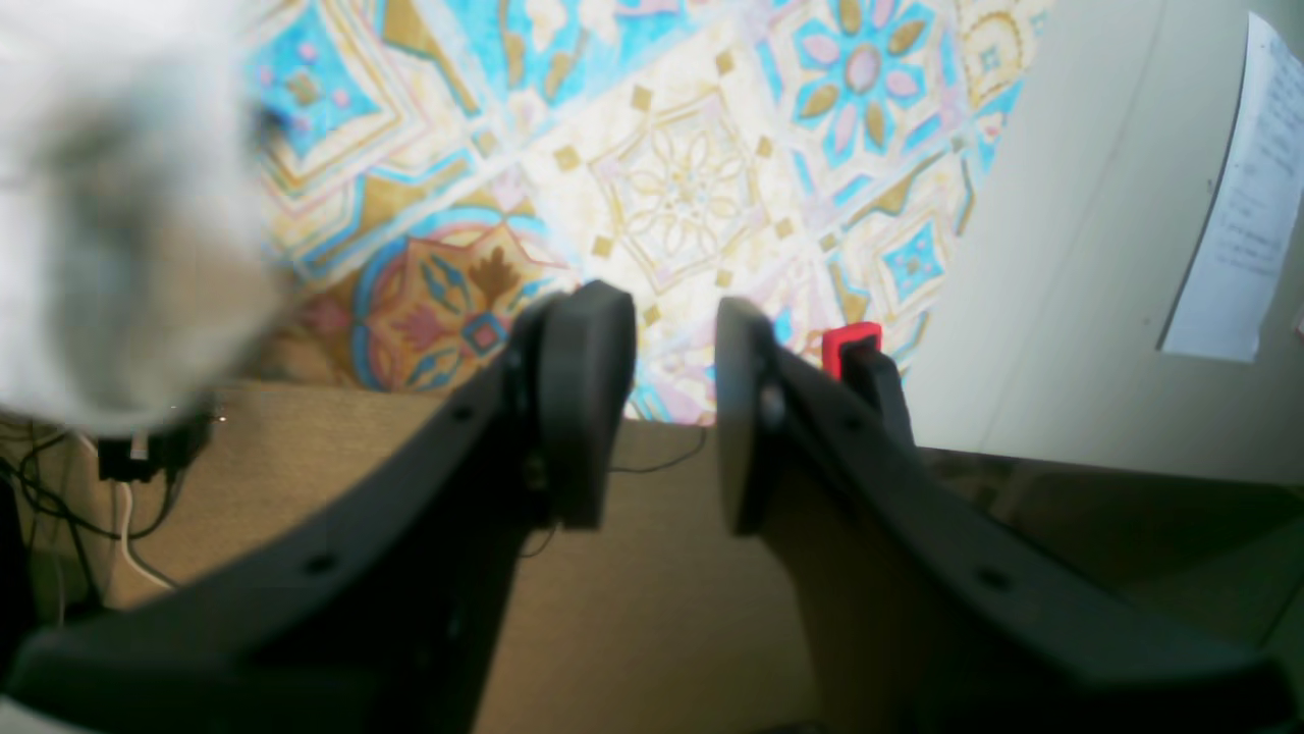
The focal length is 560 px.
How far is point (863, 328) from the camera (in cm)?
25.9
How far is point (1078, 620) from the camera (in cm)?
4.8
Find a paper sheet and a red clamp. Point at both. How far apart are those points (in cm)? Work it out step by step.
Paper sheet: at (1233, 205), depth ≈ 35.3 cm
Red clamp: at (851, 335), depth ≈ 25.7 cm
Difference in the image plane ≈ 29.6 cm
Depth difference = 35.3 − 25.7 = 9.6 cm
Distance = √(difference in the image plane² + depth difference²) = √(29.6² + 9.6²) = 31.1 cm
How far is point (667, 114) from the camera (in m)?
0.199
